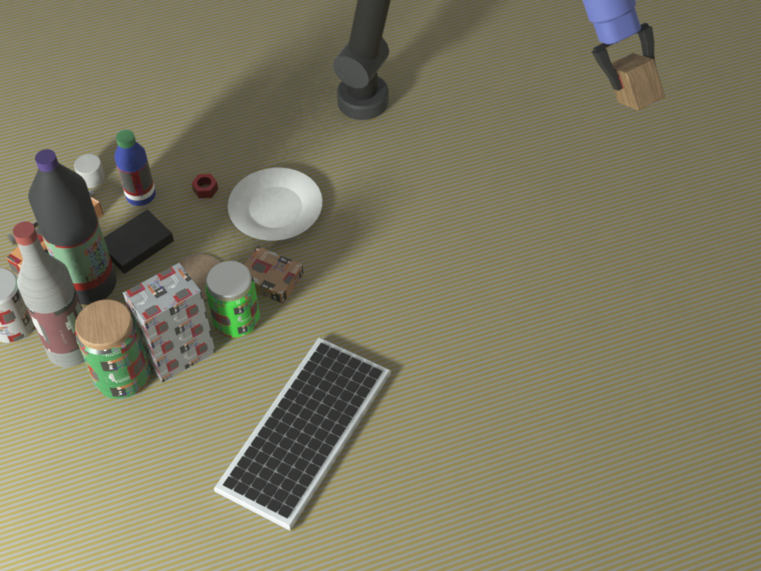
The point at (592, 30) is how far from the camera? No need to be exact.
8 ft
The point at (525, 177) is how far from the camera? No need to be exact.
7 ft
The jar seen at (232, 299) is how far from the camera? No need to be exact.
6 ft
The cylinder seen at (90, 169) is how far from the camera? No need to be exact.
7 ft
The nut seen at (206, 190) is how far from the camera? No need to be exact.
7 ft
